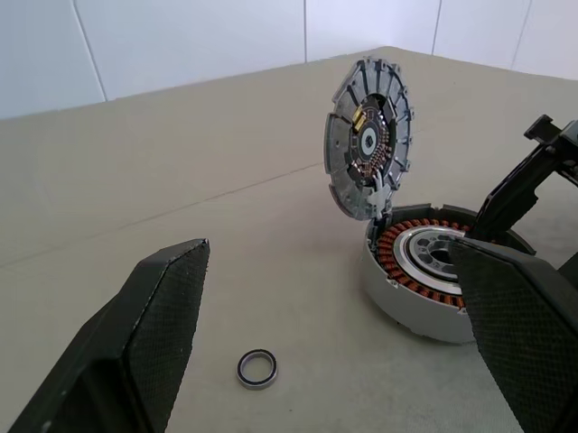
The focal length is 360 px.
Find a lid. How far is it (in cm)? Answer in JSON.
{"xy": [368, 131], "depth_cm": 19.0}
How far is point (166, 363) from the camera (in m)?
0.070
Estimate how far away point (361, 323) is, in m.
0.195
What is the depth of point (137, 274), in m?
0.072
